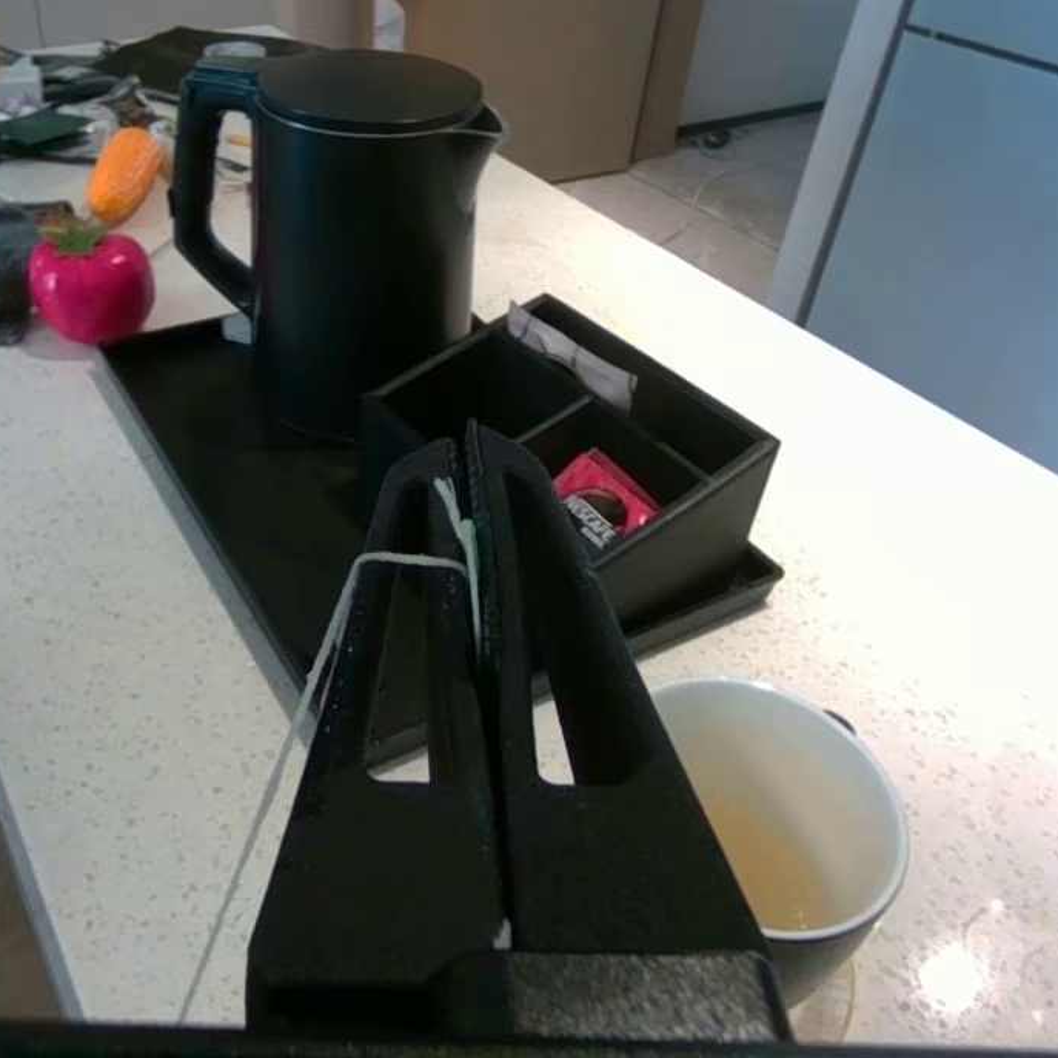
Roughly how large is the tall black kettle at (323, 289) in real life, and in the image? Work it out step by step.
True size ≈ 21.2 cm
Opposite edges: (310, 432), (347, 51)
Size in pixels = √((347 − 310)² + (432 − 51)²) = 383 px
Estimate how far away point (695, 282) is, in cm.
75.8
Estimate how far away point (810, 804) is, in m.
0.32
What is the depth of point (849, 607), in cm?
49.2
